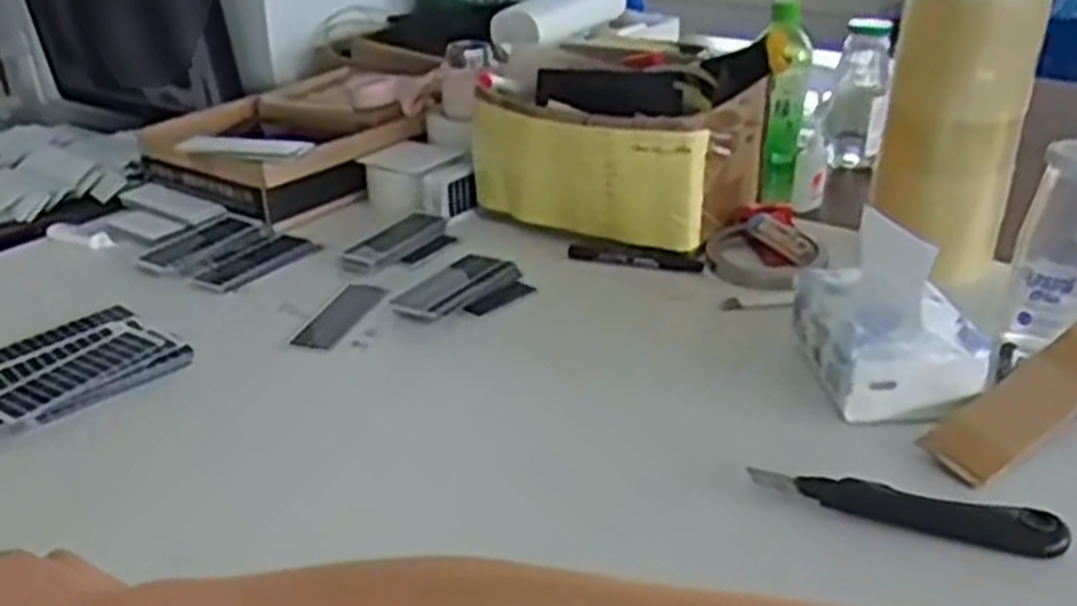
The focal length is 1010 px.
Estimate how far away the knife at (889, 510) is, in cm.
63.5
